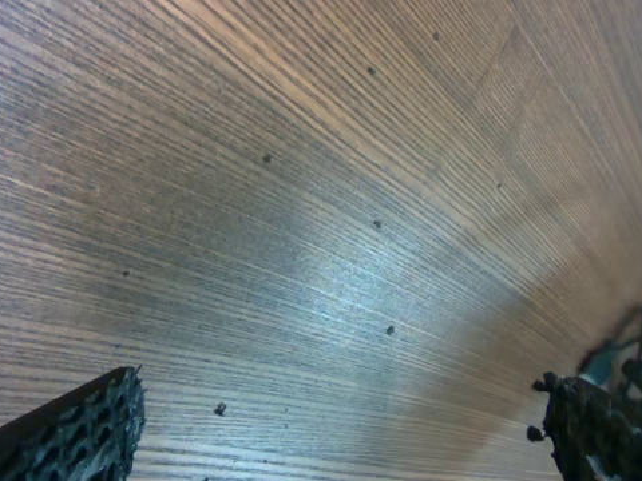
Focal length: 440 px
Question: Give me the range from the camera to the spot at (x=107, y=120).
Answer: 12.0 cm

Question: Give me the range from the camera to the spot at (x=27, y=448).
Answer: 6.7 cm

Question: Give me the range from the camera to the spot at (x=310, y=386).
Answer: 18.7 cm

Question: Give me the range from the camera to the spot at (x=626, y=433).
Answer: 6.8 cm

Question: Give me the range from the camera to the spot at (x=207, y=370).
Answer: 15.7 cm

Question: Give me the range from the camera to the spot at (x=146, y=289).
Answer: 13.8 cm

